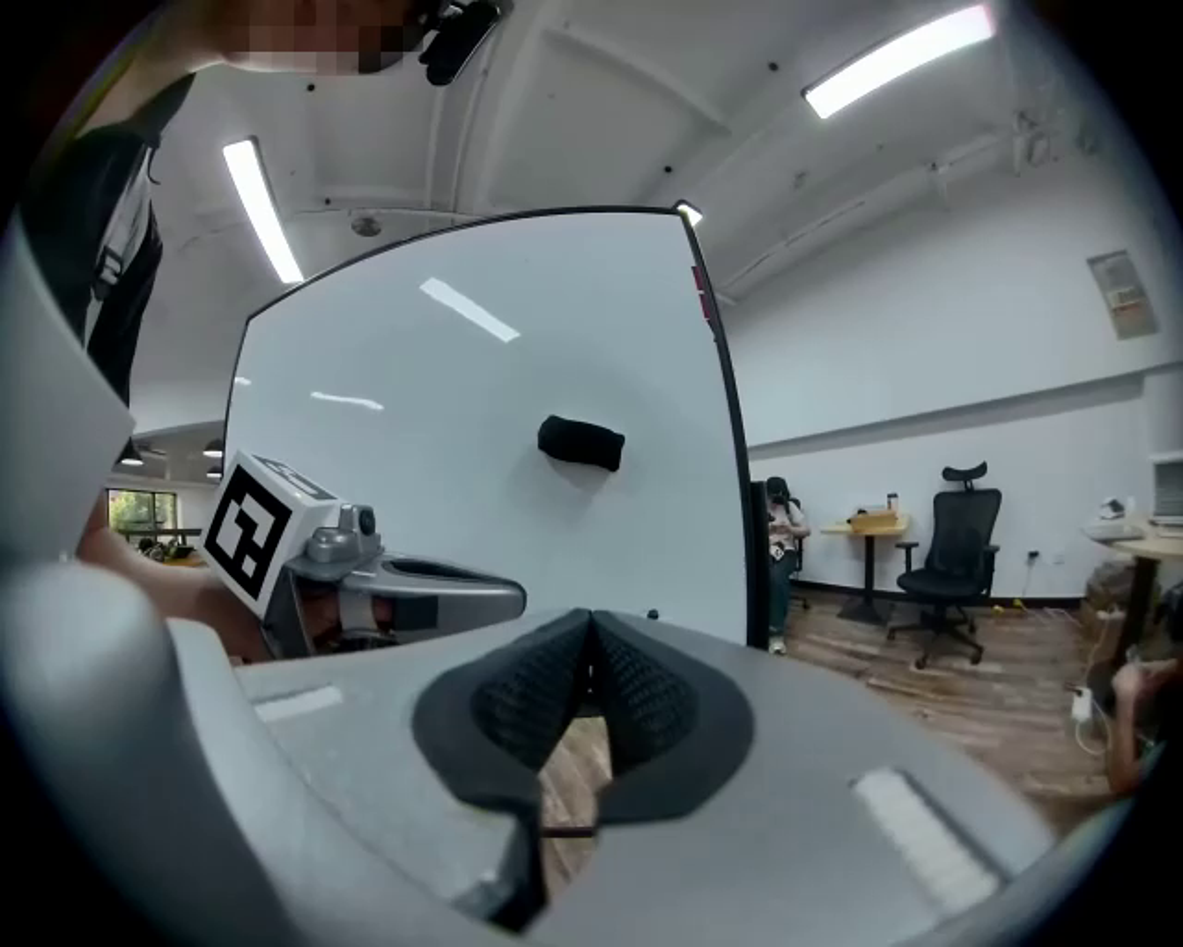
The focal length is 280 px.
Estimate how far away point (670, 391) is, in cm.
42.4
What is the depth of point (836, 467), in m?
1.92
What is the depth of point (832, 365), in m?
1.85
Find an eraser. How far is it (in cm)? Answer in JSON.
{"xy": [581, 444], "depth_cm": 37.8}
